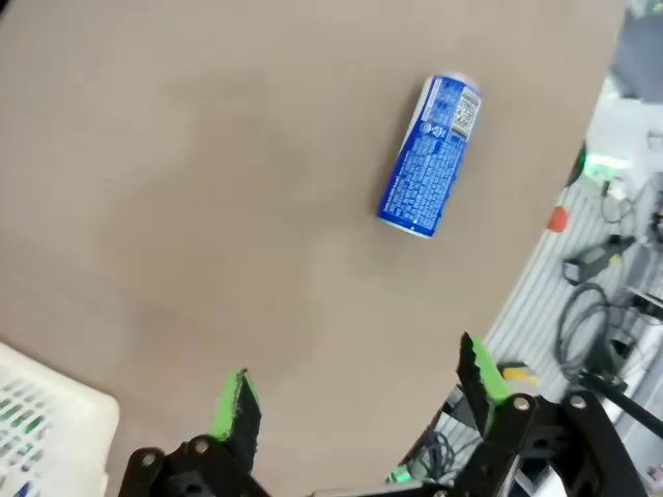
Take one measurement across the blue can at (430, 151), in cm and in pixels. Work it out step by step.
Physical size: about 5.0 cm
Endpoints: (403, 141), (461, 163)
Apparent size = sqrt((461 - 403)^2 + (163 - 141)^2) = 62 px
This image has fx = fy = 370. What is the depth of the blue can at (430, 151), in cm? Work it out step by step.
Depth = focal length * physical size / apparent size = 370 * 5.0 / 62 = 29.8 cm
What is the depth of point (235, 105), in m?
0.266
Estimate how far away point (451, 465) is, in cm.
62.3
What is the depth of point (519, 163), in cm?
36.4
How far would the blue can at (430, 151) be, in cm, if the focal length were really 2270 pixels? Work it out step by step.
Depth = focal length * physical size / apparent size = 2270 * 5.0 / 62 = 183.1 cm
